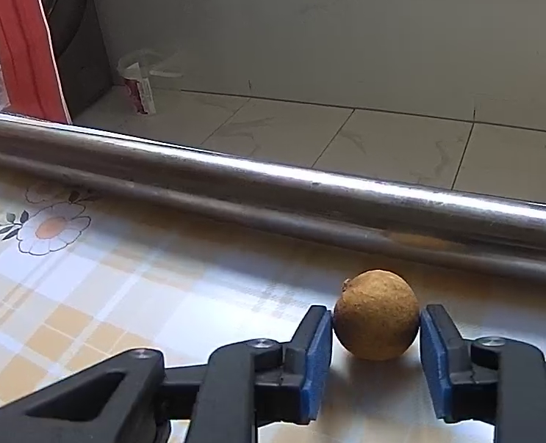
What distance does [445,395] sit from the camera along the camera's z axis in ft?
0.318

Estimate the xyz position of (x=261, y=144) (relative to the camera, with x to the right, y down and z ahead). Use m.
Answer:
(-0.027, -0.175, 1.257)

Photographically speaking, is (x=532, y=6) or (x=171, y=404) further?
(x=532, y=6)

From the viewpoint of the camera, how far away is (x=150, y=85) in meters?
1.507

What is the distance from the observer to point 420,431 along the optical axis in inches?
5.68

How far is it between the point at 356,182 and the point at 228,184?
0.054 m

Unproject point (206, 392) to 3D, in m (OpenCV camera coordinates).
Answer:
(-0.011, 0.027, 0.084)

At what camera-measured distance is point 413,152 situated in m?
1.143

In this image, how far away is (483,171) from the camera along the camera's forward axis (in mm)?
1052

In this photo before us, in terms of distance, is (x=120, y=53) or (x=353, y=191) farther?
(x=120, y=53)

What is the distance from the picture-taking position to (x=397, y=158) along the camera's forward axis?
113.2cm

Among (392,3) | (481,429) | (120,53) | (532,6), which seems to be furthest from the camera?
(120,53)

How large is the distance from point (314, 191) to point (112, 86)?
1.562 meters

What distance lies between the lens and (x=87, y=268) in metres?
0.224

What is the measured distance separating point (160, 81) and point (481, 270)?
4.734 feet

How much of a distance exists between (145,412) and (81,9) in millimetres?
1499

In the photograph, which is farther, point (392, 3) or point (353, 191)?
point (392, 3)

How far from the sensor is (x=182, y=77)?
1.519 m

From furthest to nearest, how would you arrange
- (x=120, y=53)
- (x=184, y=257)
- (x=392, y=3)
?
(x=120, y=53)
(x=392, y=3)
(x=184, y=257)

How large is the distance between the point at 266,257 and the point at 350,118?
112.7 cm

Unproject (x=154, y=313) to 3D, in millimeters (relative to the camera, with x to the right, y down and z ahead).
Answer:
(-44, 34, 198)

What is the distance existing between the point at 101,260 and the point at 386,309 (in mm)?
134

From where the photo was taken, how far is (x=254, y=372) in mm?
95
